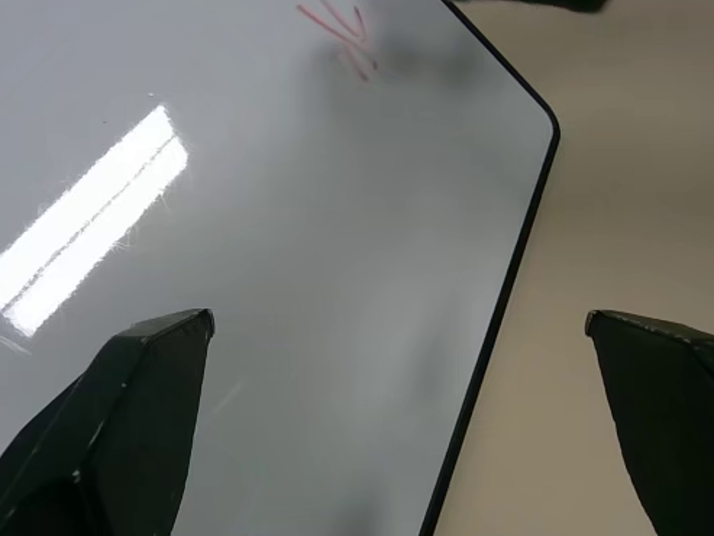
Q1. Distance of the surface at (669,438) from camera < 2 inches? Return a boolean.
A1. False

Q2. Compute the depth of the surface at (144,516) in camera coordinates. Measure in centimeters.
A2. Roughly 7.0 centimeters.

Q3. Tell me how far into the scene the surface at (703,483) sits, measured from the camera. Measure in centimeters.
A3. Roughly 7.2 centimeters.

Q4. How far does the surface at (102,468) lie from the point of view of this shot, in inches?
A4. Roughly 2.4 inches.

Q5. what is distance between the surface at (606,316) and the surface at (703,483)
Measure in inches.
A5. Roughly 1.4 inches.

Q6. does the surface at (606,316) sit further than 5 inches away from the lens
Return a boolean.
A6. False

